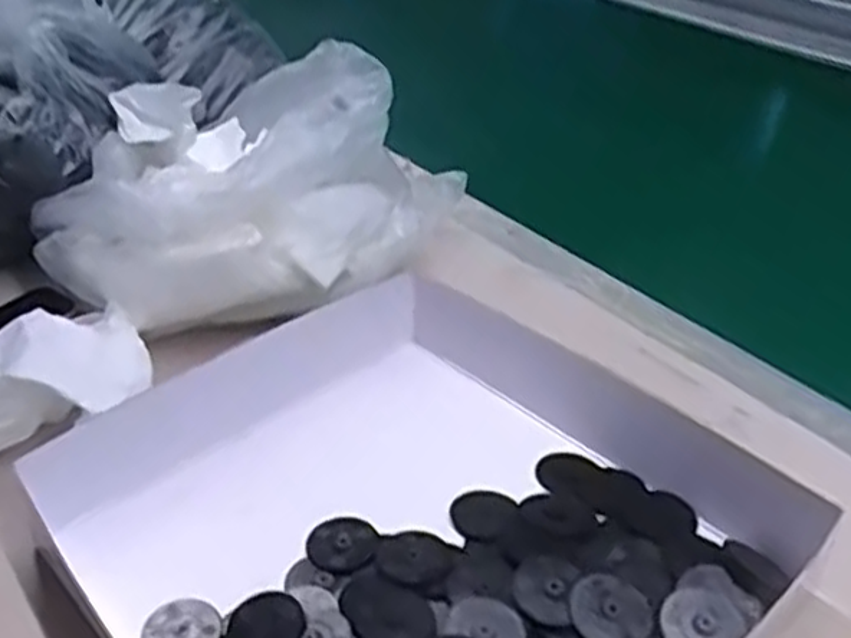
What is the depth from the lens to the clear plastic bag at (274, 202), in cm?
47.5
